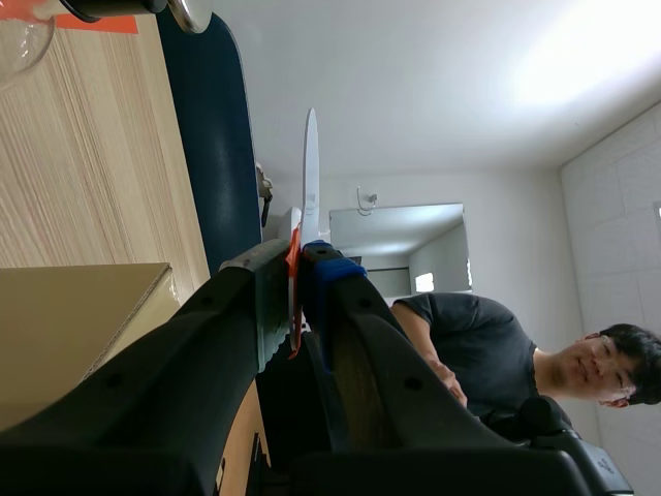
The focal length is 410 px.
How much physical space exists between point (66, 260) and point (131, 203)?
11.4cm

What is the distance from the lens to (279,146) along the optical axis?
235.3 centimetres

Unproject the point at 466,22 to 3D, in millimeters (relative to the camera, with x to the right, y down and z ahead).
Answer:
(457, -788, 1409)

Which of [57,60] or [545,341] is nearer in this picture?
[57,60]

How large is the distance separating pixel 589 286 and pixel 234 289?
311.9 cm

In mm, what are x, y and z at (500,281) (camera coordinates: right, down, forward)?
(1161, 254, 2859)

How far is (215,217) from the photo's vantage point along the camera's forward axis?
25.06 inches

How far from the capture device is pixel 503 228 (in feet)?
9.53

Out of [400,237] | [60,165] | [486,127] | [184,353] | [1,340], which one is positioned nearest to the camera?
[184,353]

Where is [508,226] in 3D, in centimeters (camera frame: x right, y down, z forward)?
(124.0, -13.7, 290.5)

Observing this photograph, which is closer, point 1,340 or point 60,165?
point 1,340

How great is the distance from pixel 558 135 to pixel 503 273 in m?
0.98

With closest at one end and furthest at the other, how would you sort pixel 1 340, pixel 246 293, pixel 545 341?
pixel 246 293 < pixel 1 340 < pixel 545 341

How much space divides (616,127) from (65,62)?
2.76 m

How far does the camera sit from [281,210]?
2891 millimetres

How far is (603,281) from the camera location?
255.2 cm

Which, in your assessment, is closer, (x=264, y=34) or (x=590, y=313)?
(x=264, y=34)

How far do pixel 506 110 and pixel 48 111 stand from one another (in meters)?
2.17

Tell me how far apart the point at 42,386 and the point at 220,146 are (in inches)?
20.47

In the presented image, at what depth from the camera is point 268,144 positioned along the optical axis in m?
2.31

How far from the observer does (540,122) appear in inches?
87.20

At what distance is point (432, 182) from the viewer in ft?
9.76

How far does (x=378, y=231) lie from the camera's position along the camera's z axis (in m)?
3.32
